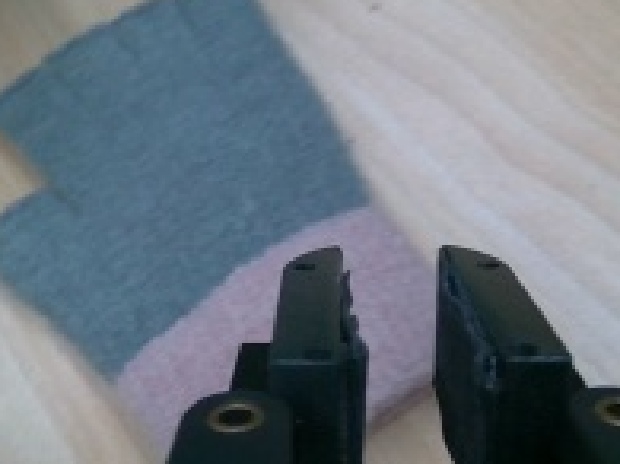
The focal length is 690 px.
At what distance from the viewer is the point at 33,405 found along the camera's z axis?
0.609 ft

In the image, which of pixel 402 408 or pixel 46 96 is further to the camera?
pixel 46 96

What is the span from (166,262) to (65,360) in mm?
38

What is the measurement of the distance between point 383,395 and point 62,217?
0.355 feet

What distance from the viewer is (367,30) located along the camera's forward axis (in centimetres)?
22.5

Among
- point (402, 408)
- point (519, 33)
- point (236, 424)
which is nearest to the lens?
point (236, 424)

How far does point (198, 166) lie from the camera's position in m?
0.20

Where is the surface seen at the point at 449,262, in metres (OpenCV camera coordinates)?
(0.021, 0.005, 0.102)

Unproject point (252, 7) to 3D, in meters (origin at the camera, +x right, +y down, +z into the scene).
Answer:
(-0.018, -0.073, 0.230)

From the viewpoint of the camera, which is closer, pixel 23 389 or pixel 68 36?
pixel 23 389

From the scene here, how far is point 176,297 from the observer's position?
0.608 ft

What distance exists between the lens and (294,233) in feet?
0.60

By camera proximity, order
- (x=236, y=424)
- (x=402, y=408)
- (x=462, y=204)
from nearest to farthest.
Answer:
(x=236, y=424)
(x=402, y=408)
(x=462, y=204)

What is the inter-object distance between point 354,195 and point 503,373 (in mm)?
121

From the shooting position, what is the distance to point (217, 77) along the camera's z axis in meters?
0.22

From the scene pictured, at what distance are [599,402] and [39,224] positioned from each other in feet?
0.57

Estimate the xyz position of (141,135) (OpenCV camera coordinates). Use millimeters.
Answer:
(-51, -29, 212)

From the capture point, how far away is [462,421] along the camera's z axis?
3.39 inches

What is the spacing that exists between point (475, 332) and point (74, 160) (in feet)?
0.53

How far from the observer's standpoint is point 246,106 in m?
0.21

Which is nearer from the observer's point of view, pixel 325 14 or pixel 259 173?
pixel 259 173

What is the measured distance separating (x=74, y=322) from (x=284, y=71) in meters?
0.10

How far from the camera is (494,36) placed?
0.22 m
